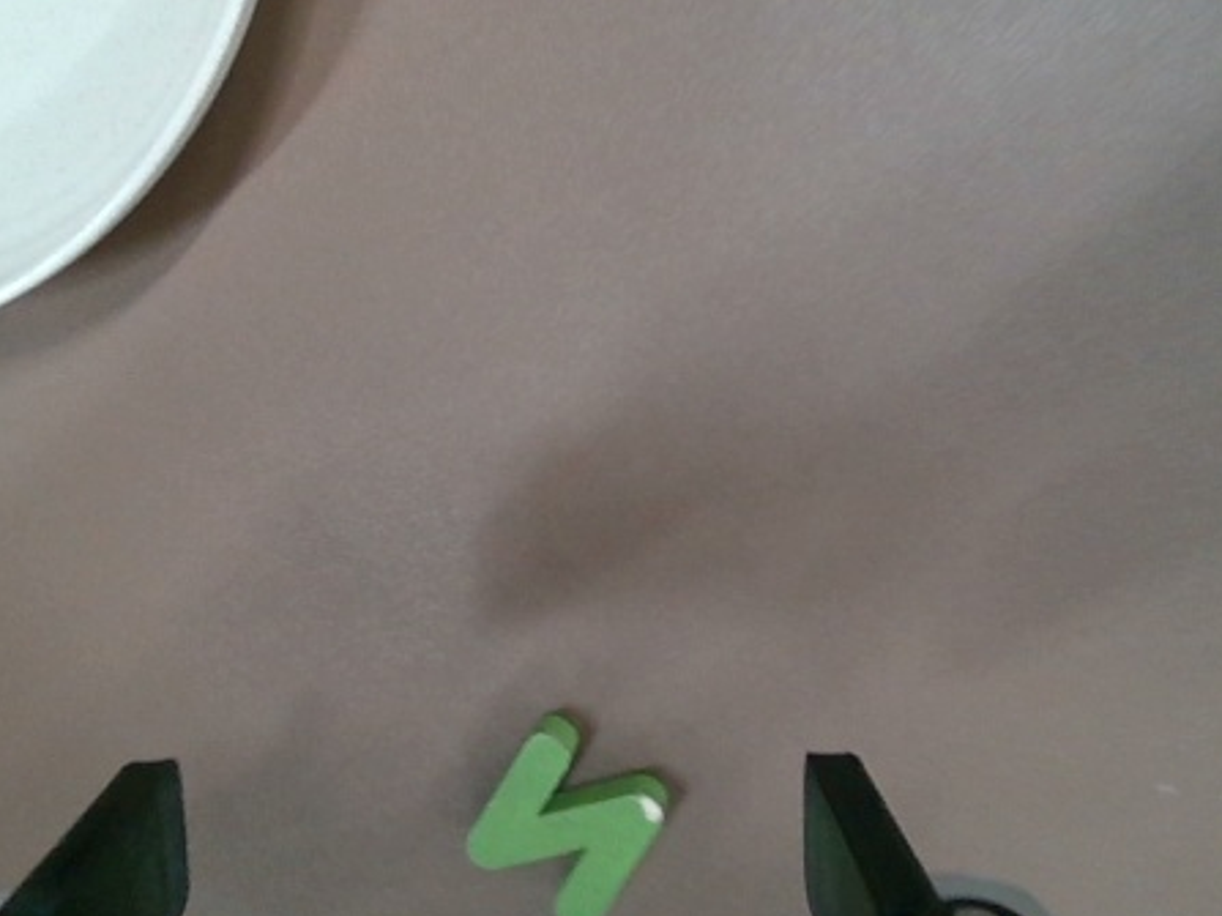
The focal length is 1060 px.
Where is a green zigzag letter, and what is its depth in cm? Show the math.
Position in the image: (572, 818)
Endpoints: (504, 780), (636, 868)
Size in pixels = sqrt((636 - 504)^2 + (868 - 780)^2) = 159 px
Real size: about 2.9 cm
Depth = focal length * real size / size in pixels = 1060 * 2.9 / 159 = 19.3 cm
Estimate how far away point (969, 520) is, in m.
0.186
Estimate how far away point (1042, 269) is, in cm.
17.9
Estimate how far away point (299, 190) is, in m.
0.206
